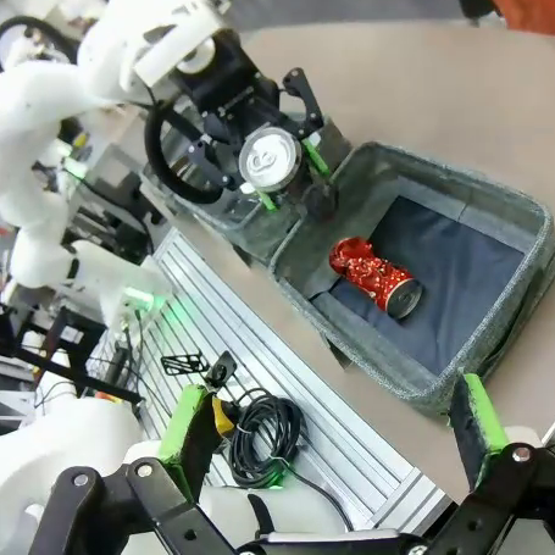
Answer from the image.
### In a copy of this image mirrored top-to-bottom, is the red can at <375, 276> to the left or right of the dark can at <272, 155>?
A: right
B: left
A

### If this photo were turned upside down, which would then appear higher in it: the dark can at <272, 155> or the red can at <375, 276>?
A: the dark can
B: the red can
B

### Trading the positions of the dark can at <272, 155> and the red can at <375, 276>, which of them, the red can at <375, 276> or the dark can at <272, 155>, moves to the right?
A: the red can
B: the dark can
B

